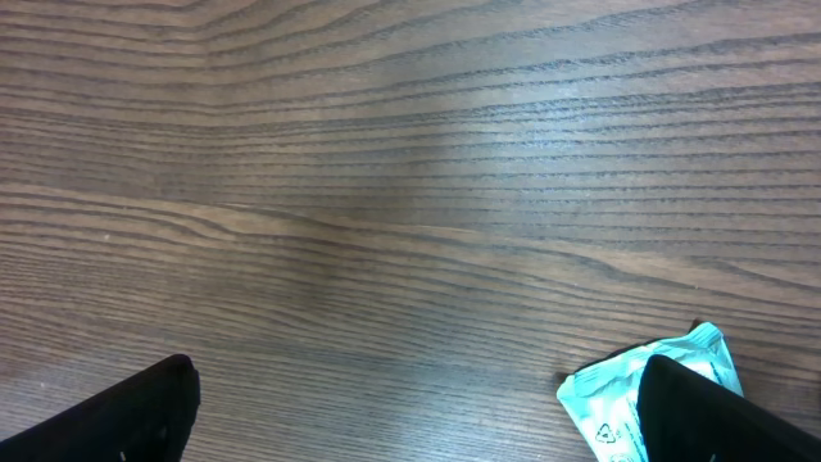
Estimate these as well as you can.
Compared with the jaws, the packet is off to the right.
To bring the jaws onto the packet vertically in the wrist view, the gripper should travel 9.6 centimetres down.
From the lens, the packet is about 21.3 centimetres away.
